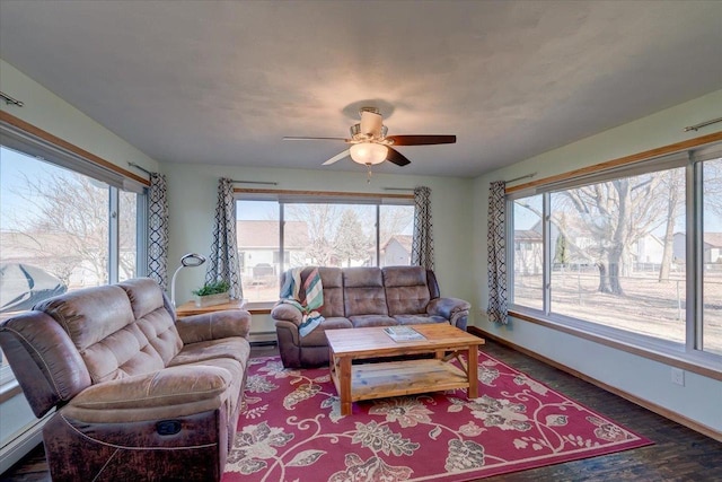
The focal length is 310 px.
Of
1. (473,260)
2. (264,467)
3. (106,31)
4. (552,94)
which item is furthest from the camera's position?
(473,260)

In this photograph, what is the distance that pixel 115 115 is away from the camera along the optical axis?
259 cm

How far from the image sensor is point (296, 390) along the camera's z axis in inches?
115

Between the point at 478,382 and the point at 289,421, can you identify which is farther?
the point at 478,382

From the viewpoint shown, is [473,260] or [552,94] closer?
[552,94]

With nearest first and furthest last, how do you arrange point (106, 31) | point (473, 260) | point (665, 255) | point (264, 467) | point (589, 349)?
1. point (106, 31)
2. point (264, 467)
3. point (665, 255)
4. point (589, 349)
5. point (473, 260)

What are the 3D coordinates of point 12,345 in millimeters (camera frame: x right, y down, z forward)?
(-1601, 483, 1438)

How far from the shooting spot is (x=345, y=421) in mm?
2371

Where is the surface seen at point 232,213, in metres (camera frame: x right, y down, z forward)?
(-1.69, -0.36, 4.12)

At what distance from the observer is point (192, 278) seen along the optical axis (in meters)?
4.18

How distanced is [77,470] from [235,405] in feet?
2.50

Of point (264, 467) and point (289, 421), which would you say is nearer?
point (264, 467)

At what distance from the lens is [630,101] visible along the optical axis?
2.33 metres

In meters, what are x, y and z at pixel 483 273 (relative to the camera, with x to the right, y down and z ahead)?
(1.85, 0.50, 4.73)

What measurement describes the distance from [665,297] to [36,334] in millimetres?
4238

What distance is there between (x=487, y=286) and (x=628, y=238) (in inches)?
73.5

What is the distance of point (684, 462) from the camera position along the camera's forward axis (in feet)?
6.33

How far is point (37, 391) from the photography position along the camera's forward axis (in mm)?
1458

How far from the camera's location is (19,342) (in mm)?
1441

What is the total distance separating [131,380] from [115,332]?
0.59 meters

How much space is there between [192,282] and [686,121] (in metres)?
5.26

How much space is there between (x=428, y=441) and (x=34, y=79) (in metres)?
3.53

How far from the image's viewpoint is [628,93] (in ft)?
7.25
